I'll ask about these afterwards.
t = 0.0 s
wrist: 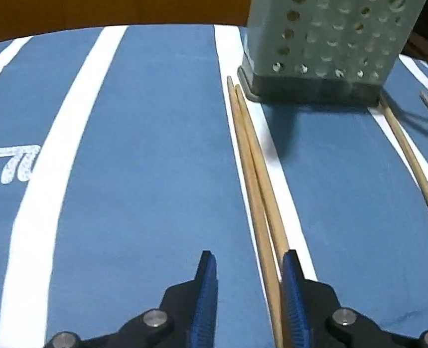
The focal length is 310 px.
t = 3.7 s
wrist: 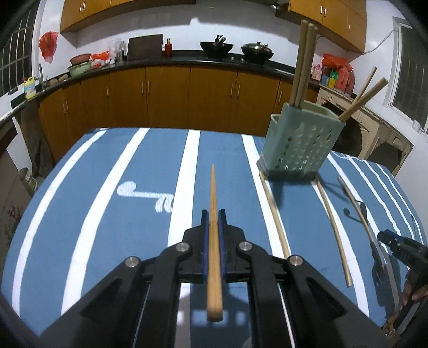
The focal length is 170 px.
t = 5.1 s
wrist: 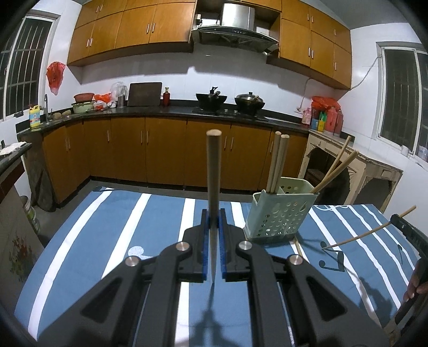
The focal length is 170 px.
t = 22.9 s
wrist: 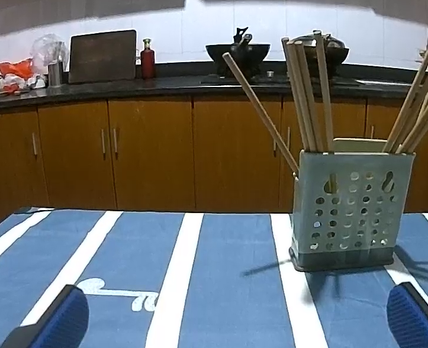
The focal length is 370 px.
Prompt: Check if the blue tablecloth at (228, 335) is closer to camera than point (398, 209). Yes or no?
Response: yes

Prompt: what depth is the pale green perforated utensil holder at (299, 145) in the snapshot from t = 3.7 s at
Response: 238 mm

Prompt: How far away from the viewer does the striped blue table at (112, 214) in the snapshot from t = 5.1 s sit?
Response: 352 mm

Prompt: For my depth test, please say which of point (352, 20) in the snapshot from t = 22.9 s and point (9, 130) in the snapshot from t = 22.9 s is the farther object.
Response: point (352, 20) in the snapshot from t = 22.9 s

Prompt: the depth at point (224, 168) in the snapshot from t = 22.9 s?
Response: 1585 mm

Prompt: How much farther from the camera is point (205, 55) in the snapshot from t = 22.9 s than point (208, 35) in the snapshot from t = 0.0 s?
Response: 1666 mm

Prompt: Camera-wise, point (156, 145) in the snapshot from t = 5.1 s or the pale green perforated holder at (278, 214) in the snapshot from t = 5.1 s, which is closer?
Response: the pale green perforated holder at (278, 214) in the snapshot from t = 5.1 s

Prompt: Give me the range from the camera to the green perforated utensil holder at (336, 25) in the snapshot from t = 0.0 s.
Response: 188 mm

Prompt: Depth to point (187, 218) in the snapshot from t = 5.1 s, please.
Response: 391 mm

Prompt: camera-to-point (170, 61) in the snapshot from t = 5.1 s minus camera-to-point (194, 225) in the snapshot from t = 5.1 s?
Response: 1151 mm

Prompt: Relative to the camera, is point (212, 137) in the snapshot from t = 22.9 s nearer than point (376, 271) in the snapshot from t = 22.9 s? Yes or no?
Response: no

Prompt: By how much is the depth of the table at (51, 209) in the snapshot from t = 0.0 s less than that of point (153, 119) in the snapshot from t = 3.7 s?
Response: 1226 mm

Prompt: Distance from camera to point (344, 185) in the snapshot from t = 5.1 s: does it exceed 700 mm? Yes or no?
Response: yes

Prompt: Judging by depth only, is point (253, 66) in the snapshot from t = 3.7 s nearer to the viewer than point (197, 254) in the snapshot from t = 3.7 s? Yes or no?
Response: no

